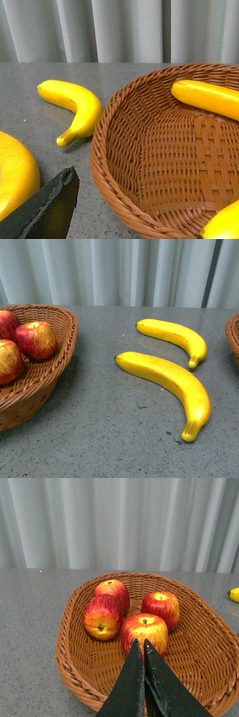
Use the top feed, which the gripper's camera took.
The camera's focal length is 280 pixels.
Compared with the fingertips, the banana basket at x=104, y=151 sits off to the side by 6.1 centimeters to the left.
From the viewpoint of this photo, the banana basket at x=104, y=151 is 26.3 centimeters away.
